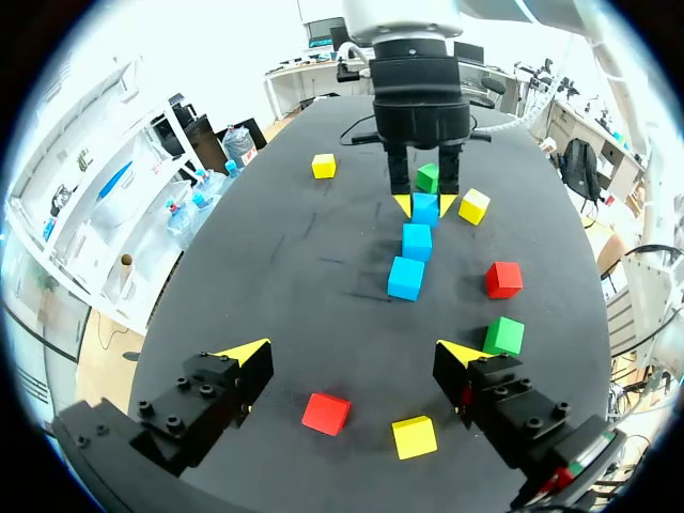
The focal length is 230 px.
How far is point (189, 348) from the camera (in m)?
0.21
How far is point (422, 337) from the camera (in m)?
0.20
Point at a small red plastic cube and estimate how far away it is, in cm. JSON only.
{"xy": [326, 412], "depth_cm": 14.8}
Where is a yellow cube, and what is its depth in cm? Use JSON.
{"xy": [414, 433], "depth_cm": 13.0}
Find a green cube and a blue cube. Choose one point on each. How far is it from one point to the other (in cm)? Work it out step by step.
Green cube: at (504, 333), depth: about 16.0 cm
Blue cube: at (404, 282), depth: about 20.2 cm
Difference across the image: about 10.0 cm
Depth difference = 20.2 - 16.0 = 4.2 cm
Distance = sqrt(difference across the image^2 + depth difference^2) = sqrt(10.0^2 + 4.2^2) = 10.8 cm
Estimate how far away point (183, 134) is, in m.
0.98
